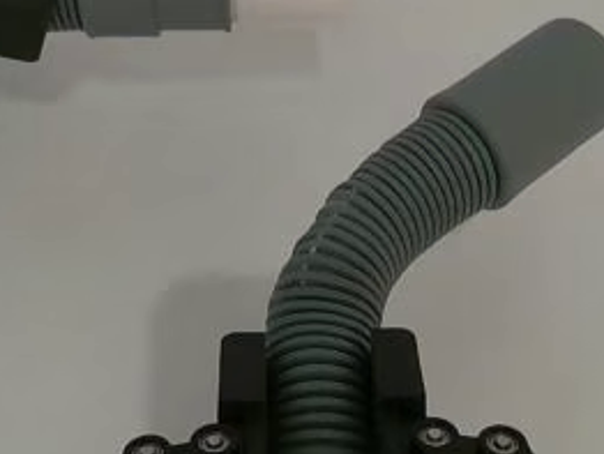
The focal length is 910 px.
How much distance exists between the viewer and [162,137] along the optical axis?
0.739 ft

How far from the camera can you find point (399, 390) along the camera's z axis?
0.157m

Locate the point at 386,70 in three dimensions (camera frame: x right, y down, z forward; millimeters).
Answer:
(22, -41, 238)

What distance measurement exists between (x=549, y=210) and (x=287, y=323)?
8.1cm

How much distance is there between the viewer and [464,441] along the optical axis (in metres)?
0.149

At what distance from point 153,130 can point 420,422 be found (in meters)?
0.110

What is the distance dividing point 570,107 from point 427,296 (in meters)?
0.051

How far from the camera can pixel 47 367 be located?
0.190m

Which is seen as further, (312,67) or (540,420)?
(312,67)

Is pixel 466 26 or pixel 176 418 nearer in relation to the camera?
pixel 176 418

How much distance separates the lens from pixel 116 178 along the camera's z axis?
21.8cm

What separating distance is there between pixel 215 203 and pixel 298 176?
2.1 cm

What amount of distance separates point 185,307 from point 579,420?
86 mm

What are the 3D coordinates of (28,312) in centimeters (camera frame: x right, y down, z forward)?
(-6.0, 1.9, 19.7)

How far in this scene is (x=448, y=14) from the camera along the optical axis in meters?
0.249

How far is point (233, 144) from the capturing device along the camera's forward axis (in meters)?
0.224

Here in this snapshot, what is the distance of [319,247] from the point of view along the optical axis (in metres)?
0.172

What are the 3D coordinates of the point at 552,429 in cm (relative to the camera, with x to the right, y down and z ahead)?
(5.0, 4.1, 18.2)

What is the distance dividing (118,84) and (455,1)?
0.095 metres

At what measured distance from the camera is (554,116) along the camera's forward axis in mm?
184

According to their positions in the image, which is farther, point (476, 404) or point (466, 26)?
point (466, 26)
